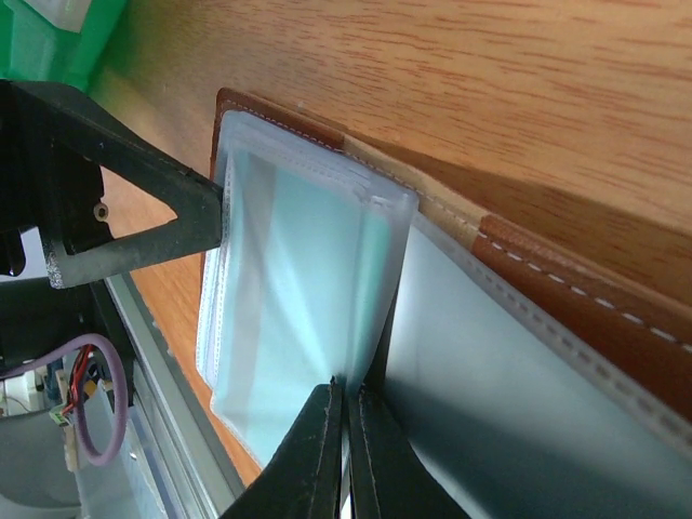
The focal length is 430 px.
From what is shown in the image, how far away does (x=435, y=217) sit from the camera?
3.05 inches

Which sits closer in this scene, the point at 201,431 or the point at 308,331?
the point at 308,331

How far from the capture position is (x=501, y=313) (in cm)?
6.4

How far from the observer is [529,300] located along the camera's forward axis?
63 mm

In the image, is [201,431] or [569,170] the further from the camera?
[201,431]

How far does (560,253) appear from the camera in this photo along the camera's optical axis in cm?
6.1

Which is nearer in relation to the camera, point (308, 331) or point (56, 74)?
point (308, 331)

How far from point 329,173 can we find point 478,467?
0.194 feet

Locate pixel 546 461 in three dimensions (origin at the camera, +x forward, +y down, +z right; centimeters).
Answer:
(6.1, 2.9, 2.9)

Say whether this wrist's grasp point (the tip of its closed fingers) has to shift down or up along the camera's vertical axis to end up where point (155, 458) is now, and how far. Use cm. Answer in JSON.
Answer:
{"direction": "down", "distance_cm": 9.4}

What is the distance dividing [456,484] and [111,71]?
0.906ft

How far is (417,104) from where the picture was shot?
0.08 metres

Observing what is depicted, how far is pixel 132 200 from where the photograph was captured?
24.6cm

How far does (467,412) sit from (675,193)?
1.70 inches

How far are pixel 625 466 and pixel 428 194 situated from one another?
5.0 cm

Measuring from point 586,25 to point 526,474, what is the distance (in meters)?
0.06

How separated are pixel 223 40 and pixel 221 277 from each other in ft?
0.25

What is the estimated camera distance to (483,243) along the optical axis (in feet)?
0.23

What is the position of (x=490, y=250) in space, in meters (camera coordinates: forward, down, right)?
(0.069, -0.001, 0.024)

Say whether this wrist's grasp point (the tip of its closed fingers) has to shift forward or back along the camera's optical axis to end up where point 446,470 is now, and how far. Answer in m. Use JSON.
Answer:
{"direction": "back", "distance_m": 0.020}

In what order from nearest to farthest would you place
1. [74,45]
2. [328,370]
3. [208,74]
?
1. [328,370]
2. [208,74]
3. [74,45]

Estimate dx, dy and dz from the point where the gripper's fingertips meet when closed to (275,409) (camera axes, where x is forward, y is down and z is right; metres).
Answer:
(0.017, 0.007, -0.019)

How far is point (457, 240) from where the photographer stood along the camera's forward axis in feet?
0.24

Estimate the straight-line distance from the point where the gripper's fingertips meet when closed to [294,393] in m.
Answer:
0.01

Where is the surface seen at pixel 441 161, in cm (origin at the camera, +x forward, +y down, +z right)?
(7.5, -1.7, 1.7)

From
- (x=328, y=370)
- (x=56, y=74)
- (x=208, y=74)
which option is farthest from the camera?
(x=56, y=74)

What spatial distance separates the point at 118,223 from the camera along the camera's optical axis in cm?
28.1
